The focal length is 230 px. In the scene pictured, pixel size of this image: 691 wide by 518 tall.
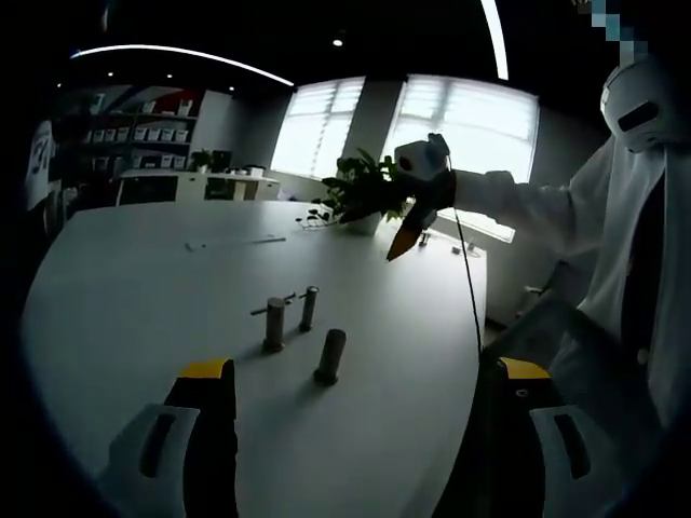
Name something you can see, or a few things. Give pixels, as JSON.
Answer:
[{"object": "potted plant", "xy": [361, 195]}]

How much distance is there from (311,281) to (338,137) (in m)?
3.284

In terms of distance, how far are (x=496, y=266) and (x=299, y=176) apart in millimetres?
3216

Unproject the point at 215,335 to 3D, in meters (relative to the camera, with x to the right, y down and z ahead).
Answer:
(-0.180, 0.087, 0.231)

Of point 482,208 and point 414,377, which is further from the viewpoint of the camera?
point 482,208

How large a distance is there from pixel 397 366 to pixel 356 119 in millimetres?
3318

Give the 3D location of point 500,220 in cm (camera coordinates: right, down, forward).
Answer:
(24.3, -7.6, 34.3)

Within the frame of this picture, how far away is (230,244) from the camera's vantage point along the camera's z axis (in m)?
0.500

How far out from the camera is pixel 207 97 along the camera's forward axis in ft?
10.667

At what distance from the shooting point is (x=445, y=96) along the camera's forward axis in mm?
2132

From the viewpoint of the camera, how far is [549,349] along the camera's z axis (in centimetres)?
23.1

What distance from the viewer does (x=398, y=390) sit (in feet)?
0.782

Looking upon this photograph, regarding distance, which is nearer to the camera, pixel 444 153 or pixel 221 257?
pixel 444 153

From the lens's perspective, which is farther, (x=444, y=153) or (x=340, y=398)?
(x=444, y=153)

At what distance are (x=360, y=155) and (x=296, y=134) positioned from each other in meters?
1.663

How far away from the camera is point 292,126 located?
361.9 cm

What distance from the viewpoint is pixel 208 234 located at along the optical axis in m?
0.513

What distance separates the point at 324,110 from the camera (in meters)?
3.170
